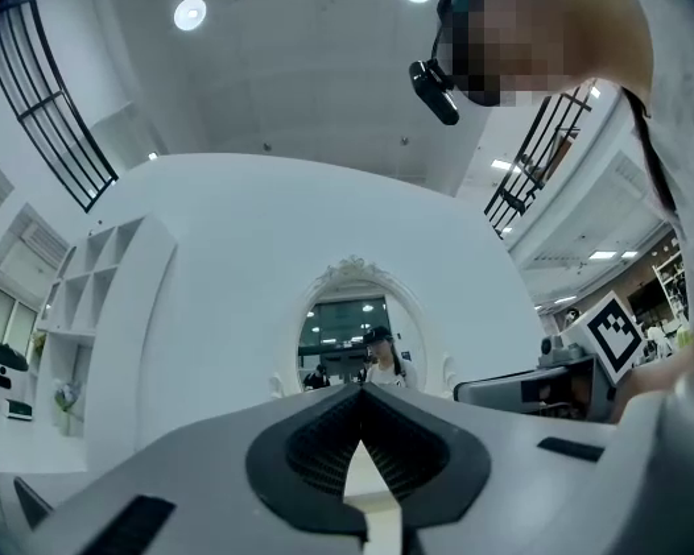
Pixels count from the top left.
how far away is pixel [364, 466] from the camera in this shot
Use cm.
45.3 centimetres.
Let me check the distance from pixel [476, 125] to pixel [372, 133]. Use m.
2.216 metres.
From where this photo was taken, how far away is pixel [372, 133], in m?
3.763 metres.
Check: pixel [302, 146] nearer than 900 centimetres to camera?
Yes.
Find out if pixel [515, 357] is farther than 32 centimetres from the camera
Yes.
